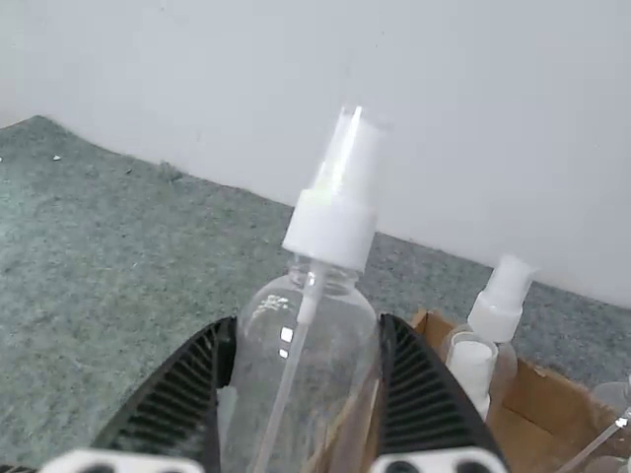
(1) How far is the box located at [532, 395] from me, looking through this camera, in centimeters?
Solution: 30.4 centimeters
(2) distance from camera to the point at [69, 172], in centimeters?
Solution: 55.2 centimeters
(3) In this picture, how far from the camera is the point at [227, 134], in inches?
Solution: 19.8 inches
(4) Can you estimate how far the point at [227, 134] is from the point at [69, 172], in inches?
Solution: 8.4 inches
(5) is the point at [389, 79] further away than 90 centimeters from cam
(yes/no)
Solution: no
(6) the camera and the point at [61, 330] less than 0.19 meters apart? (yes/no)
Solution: no
